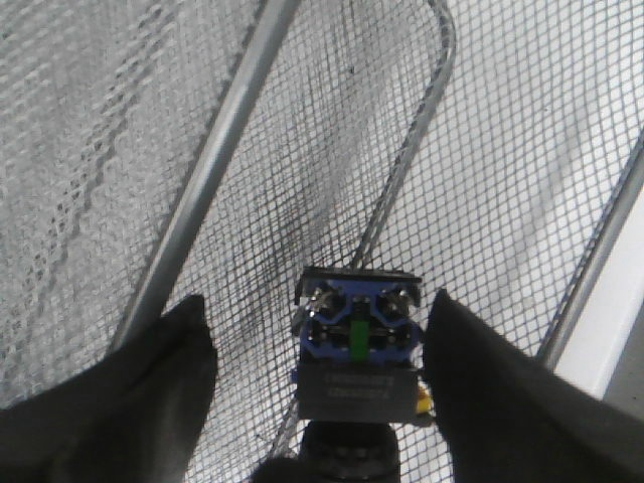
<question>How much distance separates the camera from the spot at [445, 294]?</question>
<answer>4.7 in</answer>
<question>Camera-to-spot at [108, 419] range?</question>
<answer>2.7 in</answer>
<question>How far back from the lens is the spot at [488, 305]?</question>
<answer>9.5 in</answer>
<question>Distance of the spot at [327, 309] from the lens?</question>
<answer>5.1 in</answer>
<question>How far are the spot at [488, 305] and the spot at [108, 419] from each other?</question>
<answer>8.1 in</answer>
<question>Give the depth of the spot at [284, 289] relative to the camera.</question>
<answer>9.7 in</answer>
